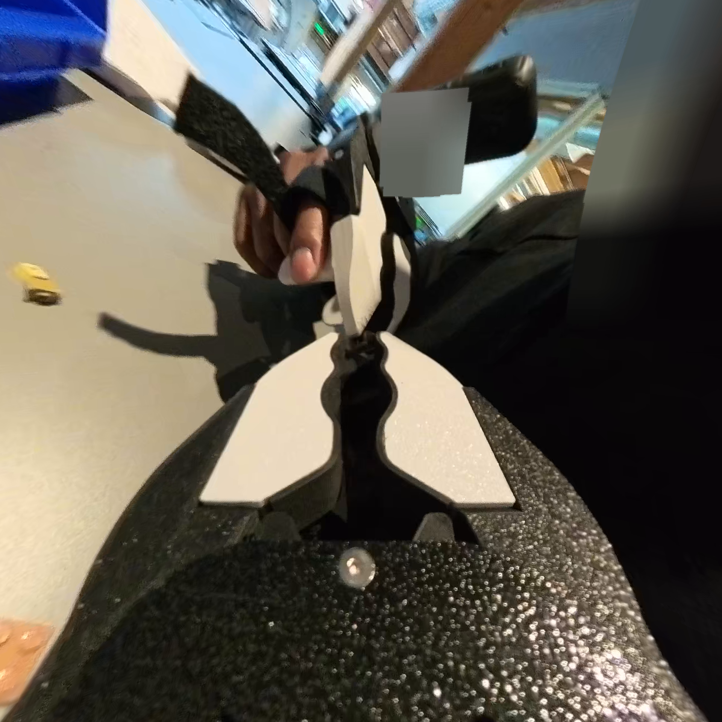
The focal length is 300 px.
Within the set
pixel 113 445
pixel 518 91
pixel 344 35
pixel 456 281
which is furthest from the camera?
pixel 344 35

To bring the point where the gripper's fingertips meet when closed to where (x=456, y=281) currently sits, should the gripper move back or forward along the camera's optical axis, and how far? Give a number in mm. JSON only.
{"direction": "forward", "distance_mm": 176}

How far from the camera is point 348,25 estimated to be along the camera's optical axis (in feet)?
14.18

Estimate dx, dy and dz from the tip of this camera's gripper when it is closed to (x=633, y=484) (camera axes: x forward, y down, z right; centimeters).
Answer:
(1.3, 7.4, 14.1)

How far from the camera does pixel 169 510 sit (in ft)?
0.20

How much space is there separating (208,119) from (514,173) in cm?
343.8

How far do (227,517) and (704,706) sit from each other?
200 millimetres

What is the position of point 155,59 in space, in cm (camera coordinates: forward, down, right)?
(32.6, -32.4, -22.2)

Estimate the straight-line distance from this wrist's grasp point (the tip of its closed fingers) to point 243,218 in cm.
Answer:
13.6

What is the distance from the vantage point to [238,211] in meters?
0.21

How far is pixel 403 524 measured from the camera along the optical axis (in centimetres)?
20.5

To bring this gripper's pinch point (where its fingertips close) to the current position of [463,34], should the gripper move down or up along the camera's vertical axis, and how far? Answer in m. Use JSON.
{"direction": "up", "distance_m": 1.258}

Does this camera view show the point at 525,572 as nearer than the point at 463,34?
Yes

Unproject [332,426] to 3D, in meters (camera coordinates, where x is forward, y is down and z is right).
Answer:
(0.080, 0.017, -0.008)

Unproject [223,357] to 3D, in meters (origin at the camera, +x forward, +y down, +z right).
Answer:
(0.204, -0.002, -0.092)

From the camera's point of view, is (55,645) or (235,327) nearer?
(55,645)

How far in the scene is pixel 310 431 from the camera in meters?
0.08

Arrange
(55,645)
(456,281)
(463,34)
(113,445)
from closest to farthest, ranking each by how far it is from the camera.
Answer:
(55,645) < (113,445) < (456,281) < (463,34)

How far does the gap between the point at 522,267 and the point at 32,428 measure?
0.32 metres

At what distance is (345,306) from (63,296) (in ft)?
0.47

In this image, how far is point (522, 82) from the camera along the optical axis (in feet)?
0.50

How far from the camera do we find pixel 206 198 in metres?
0.32

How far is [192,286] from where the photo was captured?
0.22 metres

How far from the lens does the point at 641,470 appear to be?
0.16 meters

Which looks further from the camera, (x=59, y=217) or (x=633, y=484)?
(x=59, y=217)

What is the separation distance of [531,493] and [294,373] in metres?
0.07

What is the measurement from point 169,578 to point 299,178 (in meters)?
0.17
